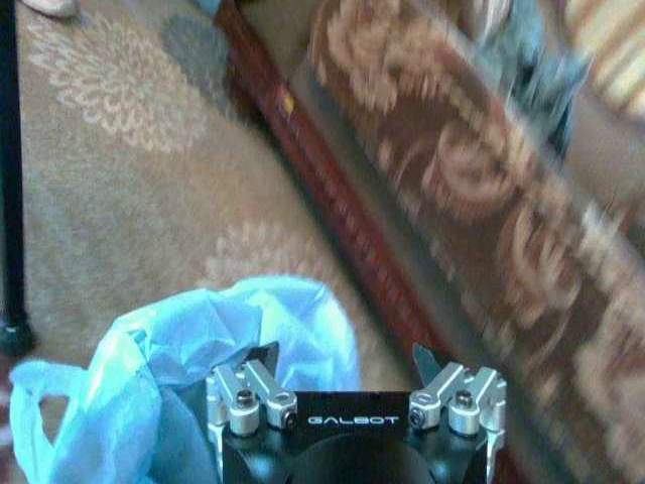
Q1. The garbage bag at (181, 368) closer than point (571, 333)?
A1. Yep

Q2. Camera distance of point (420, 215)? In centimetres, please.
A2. 59.3 cm

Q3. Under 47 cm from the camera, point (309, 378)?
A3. Yep

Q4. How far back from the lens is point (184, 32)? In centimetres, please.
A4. 96.0 cm

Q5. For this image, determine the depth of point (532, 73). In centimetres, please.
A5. 91.4 cm

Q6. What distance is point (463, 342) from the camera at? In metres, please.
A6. 0.664 m

